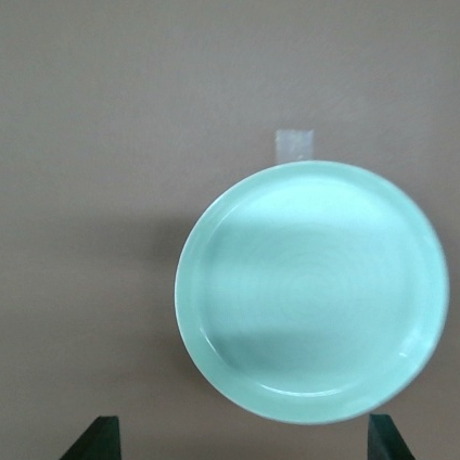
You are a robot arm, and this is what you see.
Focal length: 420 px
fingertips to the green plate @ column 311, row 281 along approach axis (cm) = 13.7
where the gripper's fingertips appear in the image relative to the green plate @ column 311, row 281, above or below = below
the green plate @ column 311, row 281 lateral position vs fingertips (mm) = right: 39
